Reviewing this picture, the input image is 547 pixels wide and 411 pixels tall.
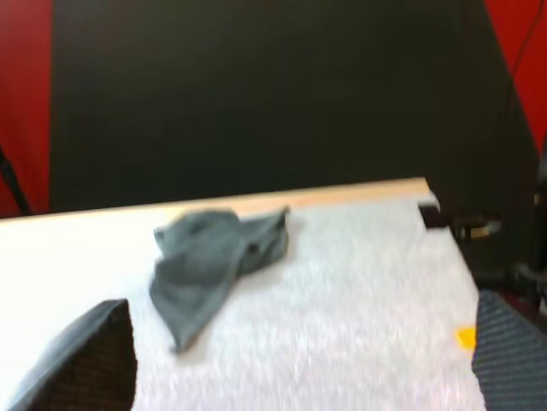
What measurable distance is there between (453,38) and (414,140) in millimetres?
224

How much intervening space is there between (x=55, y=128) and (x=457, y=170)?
955 millimetres

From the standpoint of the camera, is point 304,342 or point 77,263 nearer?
point 304,342

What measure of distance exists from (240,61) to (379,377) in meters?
0.839

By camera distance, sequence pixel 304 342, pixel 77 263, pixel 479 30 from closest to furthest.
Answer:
pixel 304 342 < pixel 77 263 < pixel 479 30

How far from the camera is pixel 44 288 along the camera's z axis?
0.677 metres

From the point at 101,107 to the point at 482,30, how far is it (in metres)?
0.856

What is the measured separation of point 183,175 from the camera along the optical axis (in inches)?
50.03

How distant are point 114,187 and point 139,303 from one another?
0.748 metres

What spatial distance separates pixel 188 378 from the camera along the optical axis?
0.510 meters

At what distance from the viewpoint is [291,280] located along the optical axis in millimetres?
628

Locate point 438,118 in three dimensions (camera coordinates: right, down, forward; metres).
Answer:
(0.347, -0.207, 1.142)

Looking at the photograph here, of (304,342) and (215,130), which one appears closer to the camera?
(304,342)

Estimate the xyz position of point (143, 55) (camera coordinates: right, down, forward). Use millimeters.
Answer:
(-304, -353, 1169)

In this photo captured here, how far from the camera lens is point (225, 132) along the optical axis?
121.3 cm

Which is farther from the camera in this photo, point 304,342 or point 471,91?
point 471,91

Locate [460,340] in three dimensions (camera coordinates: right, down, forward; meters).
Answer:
(0.176, 0.124, 0.511)

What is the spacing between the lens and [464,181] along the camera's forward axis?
1.188 metres

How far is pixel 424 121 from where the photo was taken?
114.9 centimetres

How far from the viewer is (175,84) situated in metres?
1.182

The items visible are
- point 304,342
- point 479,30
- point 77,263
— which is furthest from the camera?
point 479,30

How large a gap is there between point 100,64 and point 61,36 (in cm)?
10.3

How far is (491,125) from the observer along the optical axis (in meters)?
1.129
